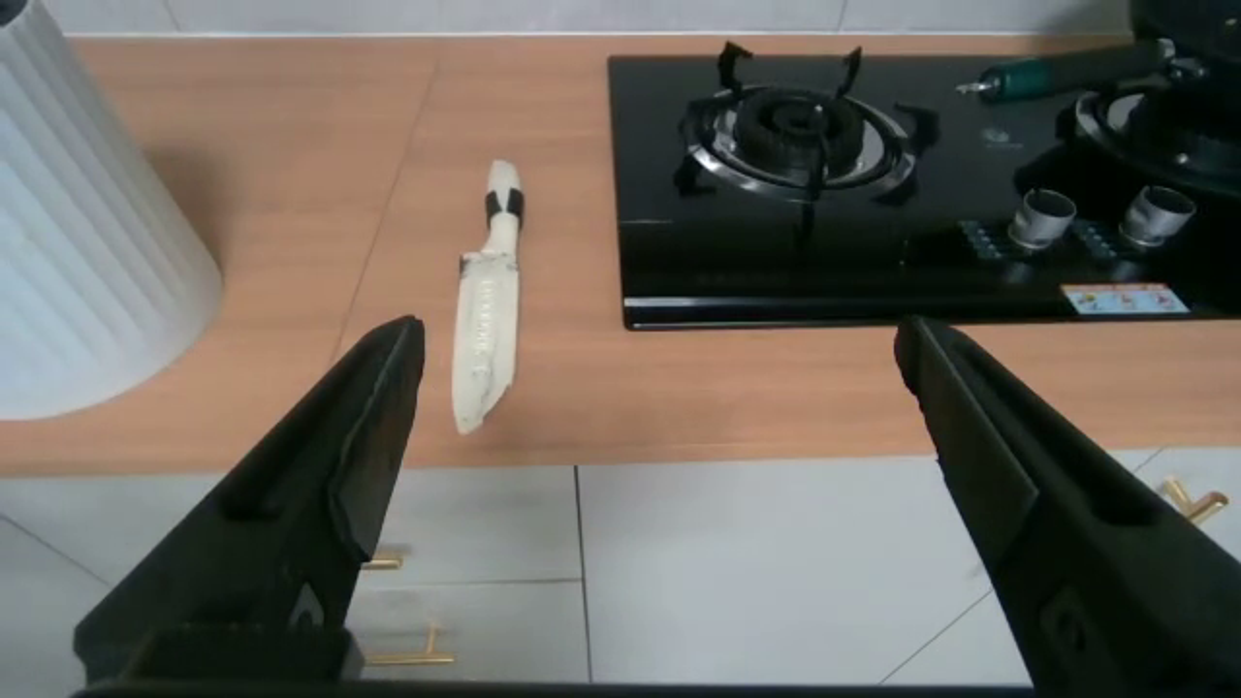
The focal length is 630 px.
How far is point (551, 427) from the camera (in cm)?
36.4
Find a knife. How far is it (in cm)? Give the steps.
Location: (485, 318)
Edge pixels: (458, 295), (518, 299)
Size in pixels = √((518 − 458)² + (299 − 295)²) = 60 px
Actual size ≈ 3.8 cm
Distance = focal length × actual size ÷ size in pixels = 630 × 3.8 ÷ 60 = 39.9 cm
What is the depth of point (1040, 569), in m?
0.086
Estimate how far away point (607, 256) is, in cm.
44.3
